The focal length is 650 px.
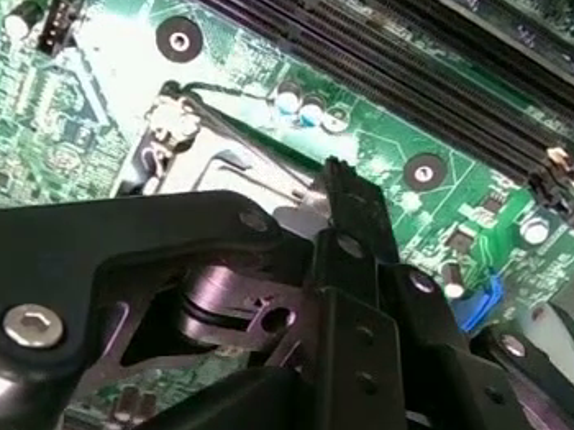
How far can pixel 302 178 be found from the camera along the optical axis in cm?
18.2

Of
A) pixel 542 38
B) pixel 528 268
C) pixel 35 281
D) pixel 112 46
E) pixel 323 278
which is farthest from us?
pixel 528 268

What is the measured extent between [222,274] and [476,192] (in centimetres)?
10.1

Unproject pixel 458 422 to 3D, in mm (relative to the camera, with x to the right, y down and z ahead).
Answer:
(24, 29, 89)

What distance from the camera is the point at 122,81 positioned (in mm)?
175

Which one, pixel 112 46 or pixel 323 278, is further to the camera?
pixel 112 46

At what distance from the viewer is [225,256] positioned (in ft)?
0.352

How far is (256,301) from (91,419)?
0.523 feet

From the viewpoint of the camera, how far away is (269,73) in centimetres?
17.1

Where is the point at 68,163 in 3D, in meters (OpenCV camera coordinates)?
(-0.063, -0.015, 0.189)

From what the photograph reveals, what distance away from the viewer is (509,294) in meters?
0.201

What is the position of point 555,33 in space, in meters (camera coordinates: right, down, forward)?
(0.066, -0.044, 0.159)

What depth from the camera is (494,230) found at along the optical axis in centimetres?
19.2

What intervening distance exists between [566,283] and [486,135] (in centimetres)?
6.2

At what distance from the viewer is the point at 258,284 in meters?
0.114

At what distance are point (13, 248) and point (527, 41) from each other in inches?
4.37

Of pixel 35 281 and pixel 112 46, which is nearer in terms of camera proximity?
pixel 35 281

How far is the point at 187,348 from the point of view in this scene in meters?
0.113

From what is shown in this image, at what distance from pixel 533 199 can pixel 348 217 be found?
0.075 metres

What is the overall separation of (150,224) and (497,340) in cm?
6.7

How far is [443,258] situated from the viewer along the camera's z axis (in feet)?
0.650

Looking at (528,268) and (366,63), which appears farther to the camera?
(528,268)

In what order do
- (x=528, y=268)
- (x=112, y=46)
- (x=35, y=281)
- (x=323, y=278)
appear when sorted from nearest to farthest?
1. (x=35, y=281)
2. (x=323, y=278)
3. (x=112, y=46)
4. (x=528, y=268)
